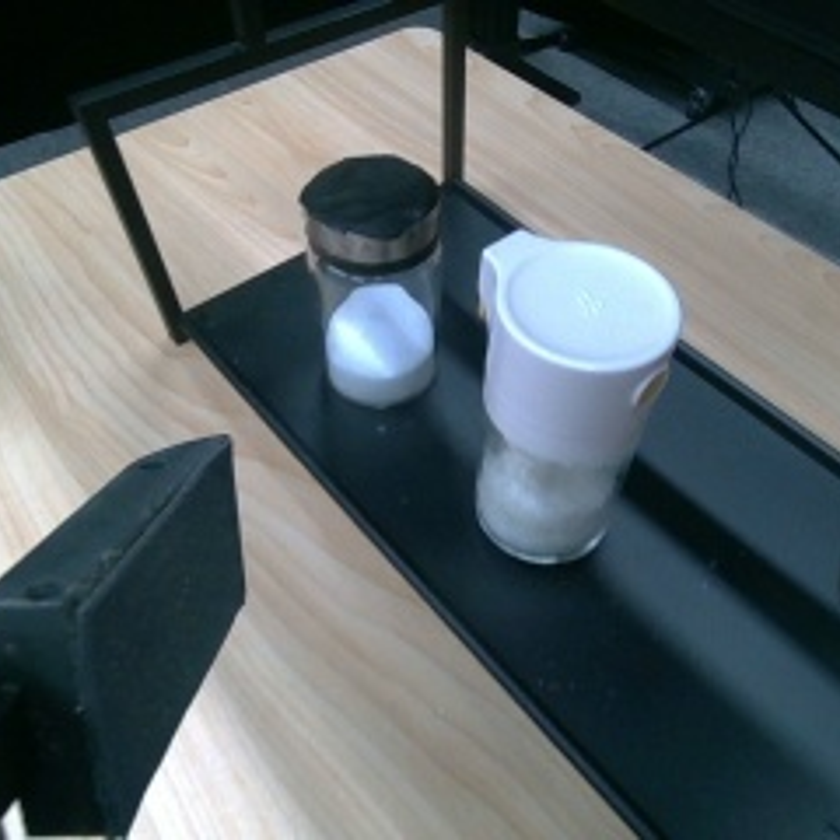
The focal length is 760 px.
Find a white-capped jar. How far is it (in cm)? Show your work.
Location: (568, 404)
Edges: (486, 396), (653, 399)
Size in pixels = sqrt((653 - 486)^2 + (399 - 396)^2) = 167 px
True size: about 5.5 cm
Depth = focal length * true size / size in pixels = 760 * 5.5 / 167 = 25.0 cm
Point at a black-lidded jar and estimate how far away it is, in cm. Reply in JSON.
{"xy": [372, 278], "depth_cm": 31.1}
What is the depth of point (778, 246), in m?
0.488
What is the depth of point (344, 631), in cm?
32.1
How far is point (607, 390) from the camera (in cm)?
23.0
